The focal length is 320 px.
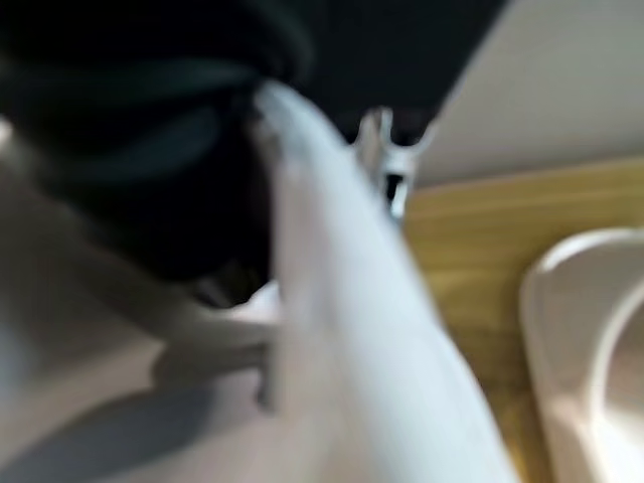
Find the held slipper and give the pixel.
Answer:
(352, 331)

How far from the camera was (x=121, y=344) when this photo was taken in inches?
3.77

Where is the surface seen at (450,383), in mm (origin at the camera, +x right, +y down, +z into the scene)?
(27, 24, 60)

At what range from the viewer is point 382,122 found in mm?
103

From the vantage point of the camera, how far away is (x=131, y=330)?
0.318ft

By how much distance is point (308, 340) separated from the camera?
0.216 feet

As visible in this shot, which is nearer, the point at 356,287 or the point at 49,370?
the point at 356,287

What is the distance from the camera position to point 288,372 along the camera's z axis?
7.7cm

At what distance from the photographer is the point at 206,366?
0.105 meters

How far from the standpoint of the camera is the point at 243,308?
0.336 ft

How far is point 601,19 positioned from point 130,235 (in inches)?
14.22

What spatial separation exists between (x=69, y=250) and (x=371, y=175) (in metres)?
0.100

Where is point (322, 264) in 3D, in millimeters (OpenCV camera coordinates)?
(3, 1, 61)

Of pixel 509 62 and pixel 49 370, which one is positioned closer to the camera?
pixel 49 370

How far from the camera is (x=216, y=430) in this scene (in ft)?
0.365

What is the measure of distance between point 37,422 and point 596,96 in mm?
400

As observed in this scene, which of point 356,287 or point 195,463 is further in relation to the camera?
point 195,463

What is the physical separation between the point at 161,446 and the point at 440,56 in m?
0.129
